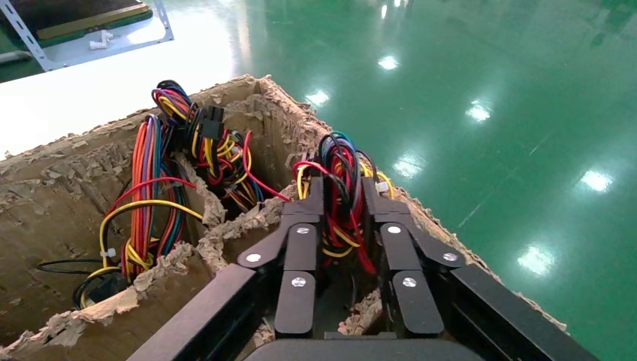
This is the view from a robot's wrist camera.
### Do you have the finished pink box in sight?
no

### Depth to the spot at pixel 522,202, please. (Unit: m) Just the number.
1.27

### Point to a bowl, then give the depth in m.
not in this picture

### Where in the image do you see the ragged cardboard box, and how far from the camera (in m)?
44,195, 0.20 m

